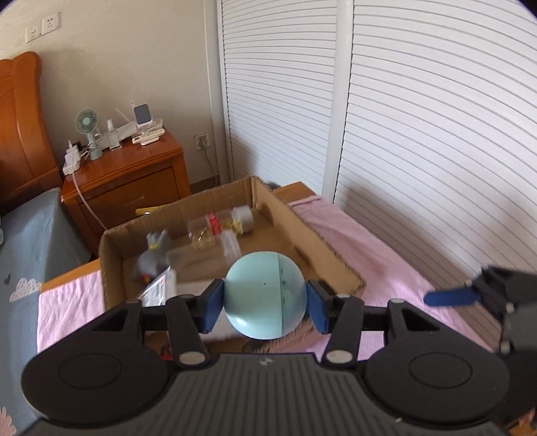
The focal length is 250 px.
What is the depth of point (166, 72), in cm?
94.2
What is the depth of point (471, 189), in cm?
34.1
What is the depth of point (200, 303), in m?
0.107
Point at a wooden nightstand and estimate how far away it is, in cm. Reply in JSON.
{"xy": [133, 176], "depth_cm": 76.5}
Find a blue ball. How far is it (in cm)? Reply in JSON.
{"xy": [265, 300], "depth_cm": 13.4}
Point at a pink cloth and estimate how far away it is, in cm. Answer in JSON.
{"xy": [67, 306], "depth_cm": 28.3}
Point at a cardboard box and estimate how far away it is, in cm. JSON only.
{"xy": [278, 230], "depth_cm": 37.6}
